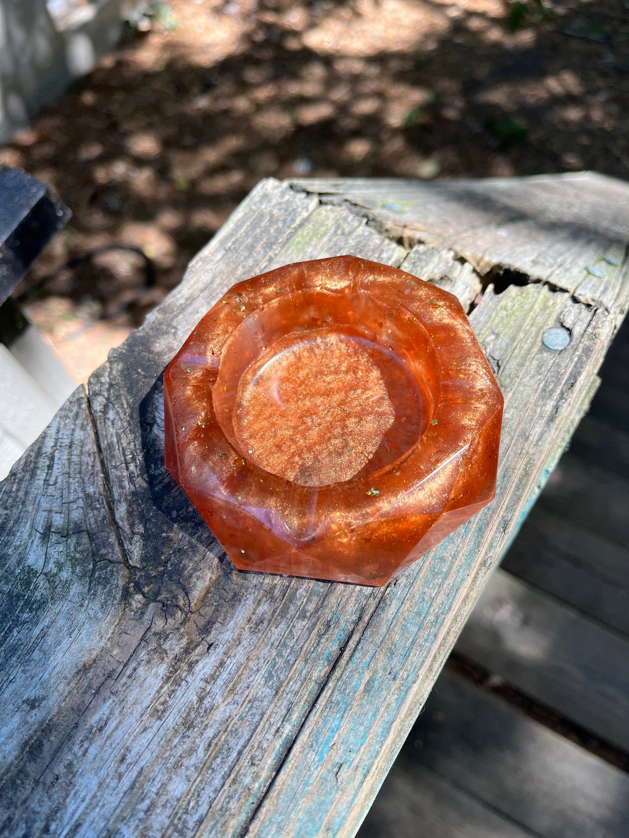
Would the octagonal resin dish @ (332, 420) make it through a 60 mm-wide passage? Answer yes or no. no
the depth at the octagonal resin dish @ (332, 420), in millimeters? about 260 mm
